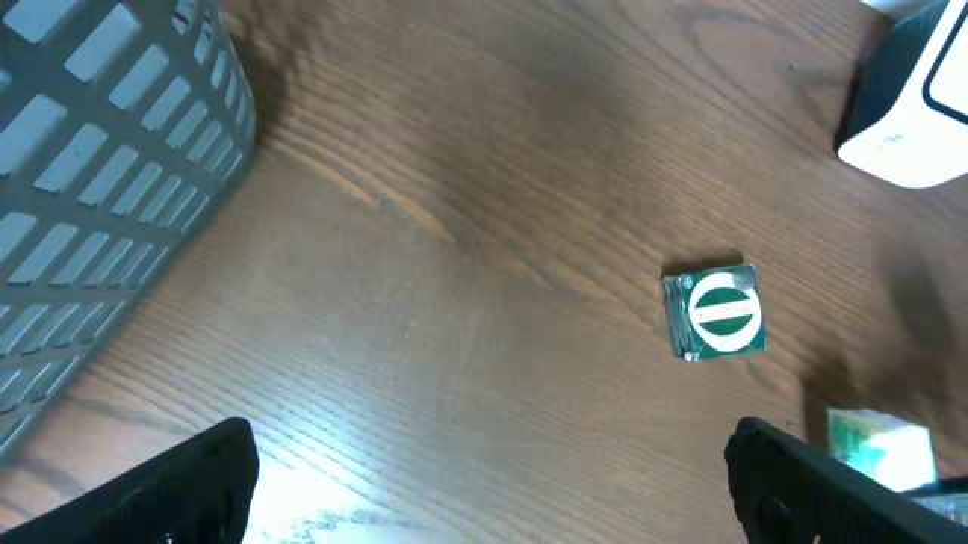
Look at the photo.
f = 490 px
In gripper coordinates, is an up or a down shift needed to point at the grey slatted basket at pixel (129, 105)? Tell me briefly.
Move up.
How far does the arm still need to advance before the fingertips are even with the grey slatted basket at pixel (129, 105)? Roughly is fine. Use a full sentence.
Measured along the approach axis, the fingertips are short of the grey slatted basket at pixel (129, 105) by 11 centimetres.
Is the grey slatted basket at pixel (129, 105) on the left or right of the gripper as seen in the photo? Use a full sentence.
The lateral correction needed for the grey slatted basket at pixel (129, 105) is to the left.
